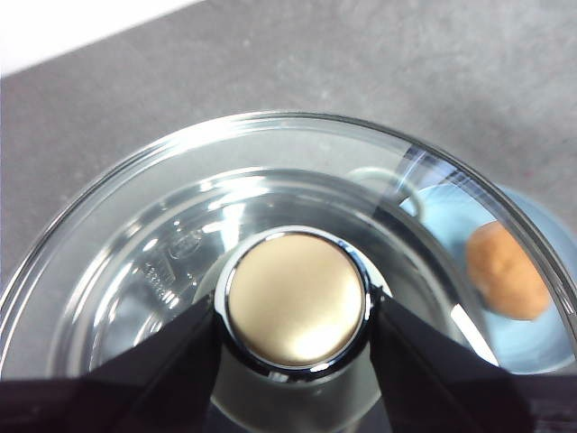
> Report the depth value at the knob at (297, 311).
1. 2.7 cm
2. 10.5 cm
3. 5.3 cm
2.
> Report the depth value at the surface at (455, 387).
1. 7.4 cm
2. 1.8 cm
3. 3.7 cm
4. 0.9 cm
1.
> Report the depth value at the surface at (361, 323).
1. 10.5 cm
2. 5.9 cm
1.
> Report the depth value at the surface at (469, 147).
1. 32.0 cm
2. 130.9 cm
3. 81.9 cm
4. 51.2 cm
4.
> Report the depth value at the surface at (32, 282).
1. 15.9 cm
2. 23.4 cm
1.
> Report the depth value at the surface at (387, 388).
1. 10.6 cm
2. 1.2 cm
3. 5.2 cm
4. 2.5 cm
1.
